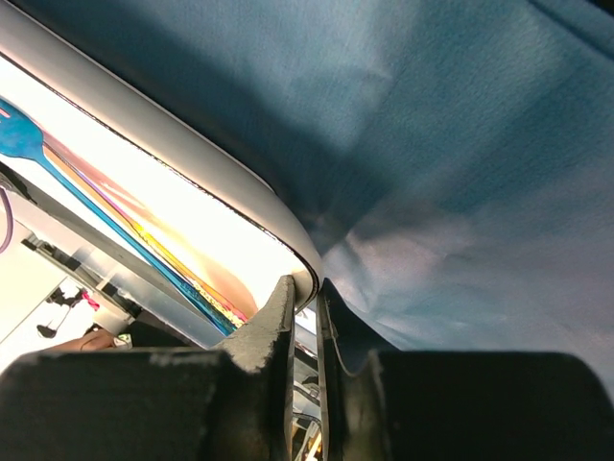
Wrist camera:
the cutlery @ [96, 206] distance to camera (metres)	0.215
